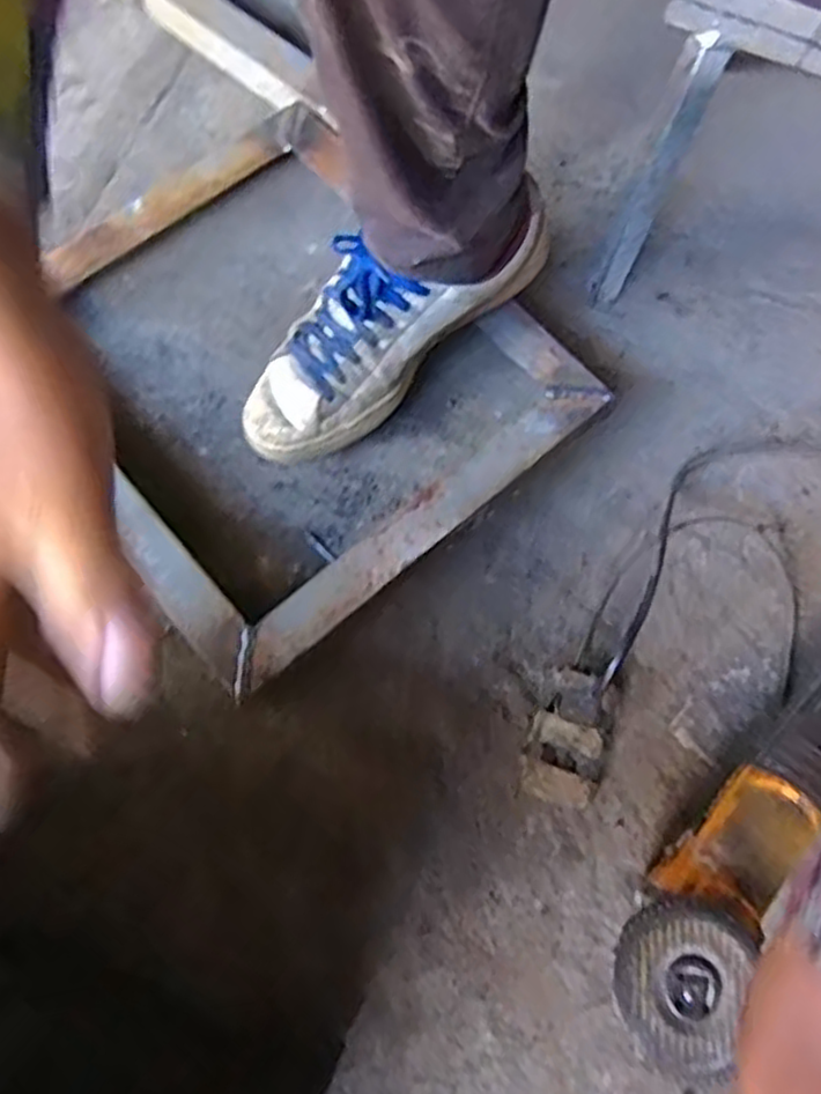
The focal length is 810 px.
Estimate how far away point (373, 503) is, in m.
0.63
